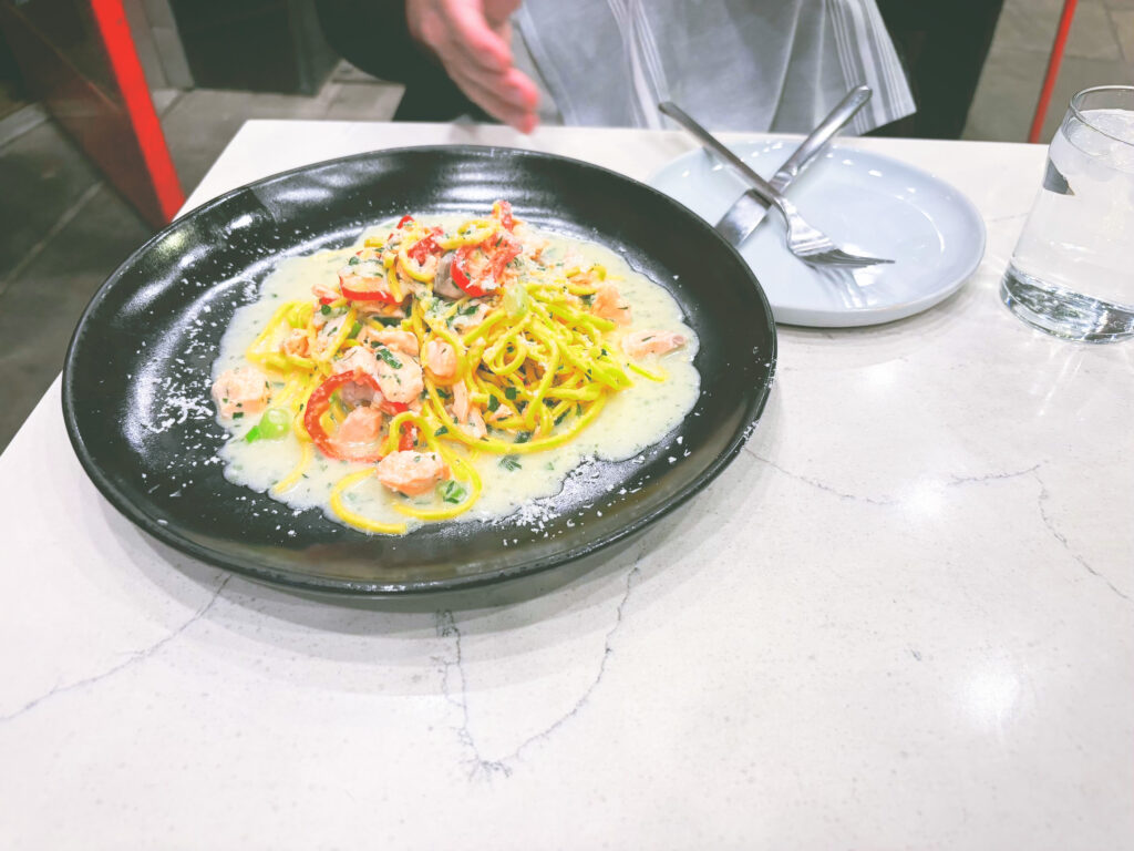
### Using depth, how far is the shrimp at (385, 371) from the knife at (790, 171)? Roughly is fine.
26 cm

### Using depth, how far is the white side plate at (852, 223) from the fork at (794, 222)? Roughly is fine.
4 cm

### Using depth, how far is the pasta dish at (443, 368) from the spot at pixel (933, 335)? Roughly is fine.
24 cm

